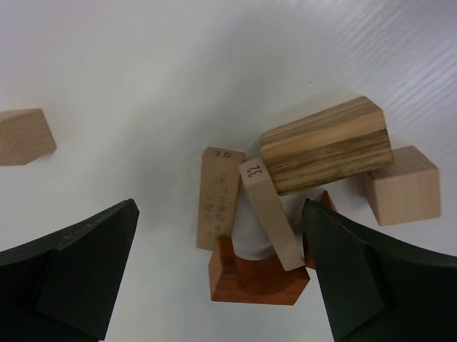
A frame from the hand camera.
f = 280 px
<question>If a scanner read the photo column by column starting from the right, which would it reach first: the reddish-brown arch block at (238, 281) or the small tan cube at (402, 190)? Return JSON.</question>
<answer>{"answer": "the small tan cube"}</answer>
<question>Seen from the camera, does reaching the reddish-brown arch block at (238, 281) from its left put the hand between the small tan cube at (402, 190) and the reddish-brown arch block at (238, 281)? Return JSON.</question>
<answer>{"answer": "no"}</answer>
